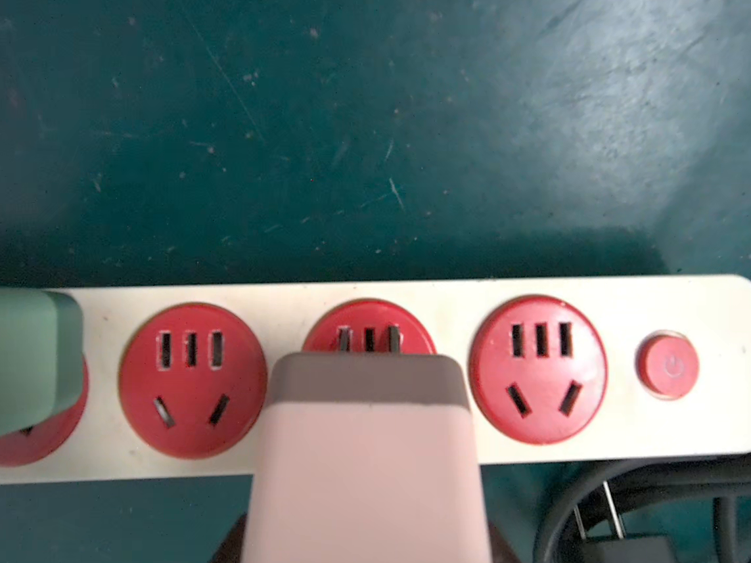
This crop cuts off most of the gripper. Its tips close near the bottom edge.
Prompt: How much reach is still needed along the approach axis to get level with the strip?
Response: Roughly 0.051 meters ahead of the tips.

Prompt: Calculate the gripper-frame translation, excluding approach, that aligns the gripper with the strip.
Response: Move 0.078 meters right and 0.023 meters up to align with the strip.

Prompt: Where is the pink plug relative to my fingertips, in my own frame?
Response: The pink plug is 0.001 meters left, 0.026 meters up and 0.009 meters back.

